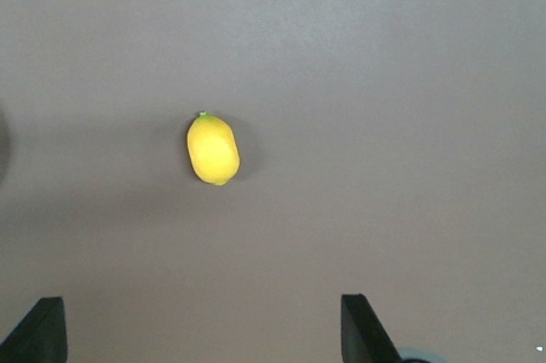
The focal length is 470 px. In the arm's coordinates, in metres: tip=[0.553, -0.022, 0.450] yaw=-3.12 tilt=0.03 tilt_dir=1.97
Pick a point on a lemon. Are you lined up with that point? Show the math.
Lemon: pixel (212, 147)
Going straight down, the gripper lands at: (219, 134)
Error right in the image ~ -0.008 m
Error up in the image ~ -0.014 m
Image right, in the arm's axes = (cos(yaw), sin(yaw)) = (cos(-3.12), sin(-3.12)) = (-1.000, -0.022)
Image up, in the arm's axes = (-sin(yaw), cos(yaw)) = (0.022, -1.000)
Move = error right * image right + error up * image up = -0.008 * (-1.000, -0.022) + (-0.014) * (0.022, -1.000) = (0.008, 0.014) m
Target = tip + move = (0.553, -0.022) + (0.008, 0.014) = (0.561, -0.008) m
Distance to move = sqrt(0.008**2 + 0.014**2) = 0.016 m
Lined up (within 0.02 m)? 0.016 < 0.02, so yes
